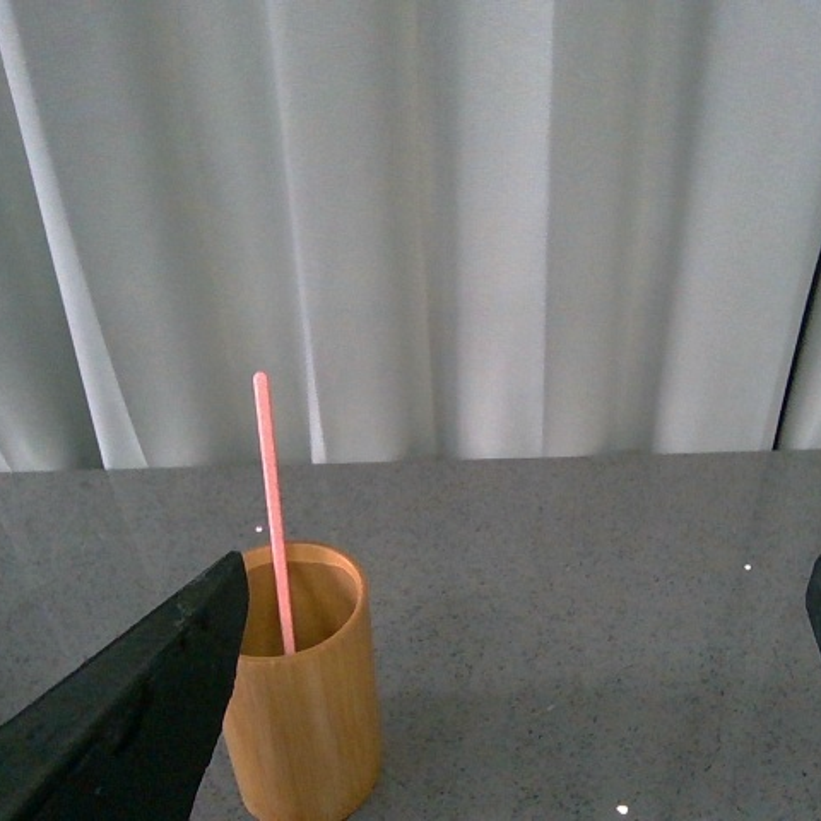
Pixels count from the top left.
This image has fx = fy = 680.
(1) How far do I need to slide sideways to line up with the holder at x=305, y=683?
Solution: left by 76 millimetres
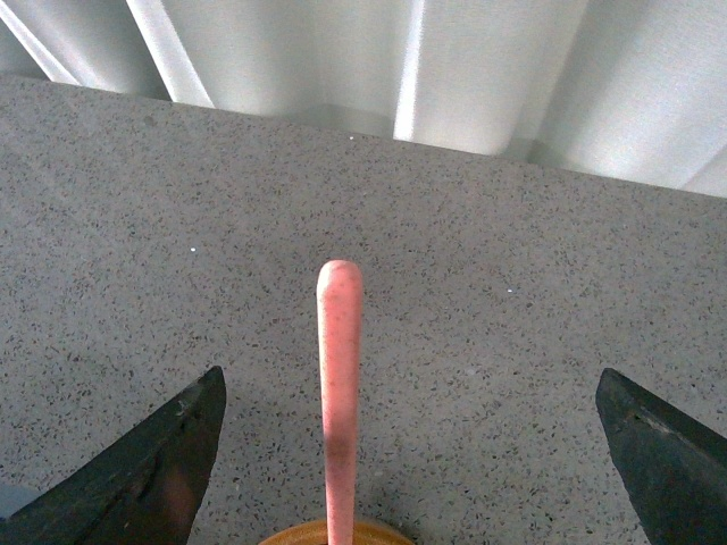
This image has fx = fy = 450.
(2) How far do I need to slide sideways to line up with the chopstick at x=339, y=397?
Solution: left by 12 millimetres
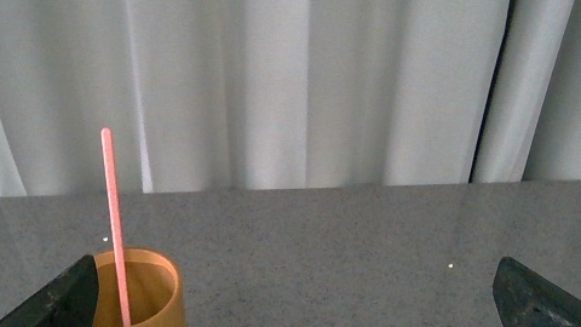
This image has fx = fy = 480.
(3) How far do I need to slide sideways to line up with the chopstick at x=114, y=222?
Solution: left by 104 millimetres
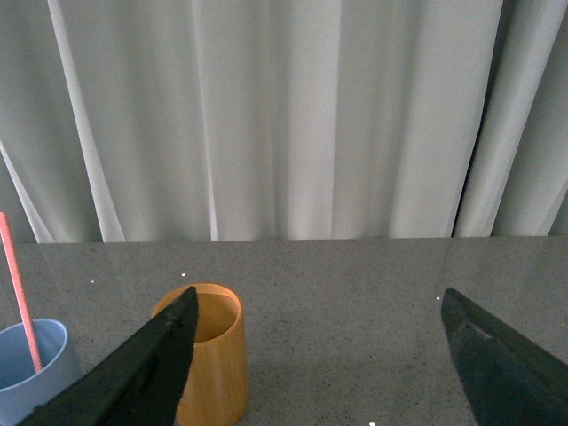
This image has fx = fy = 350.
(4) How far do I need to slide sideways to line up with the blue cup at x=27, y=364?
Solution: left by 261 millimetres
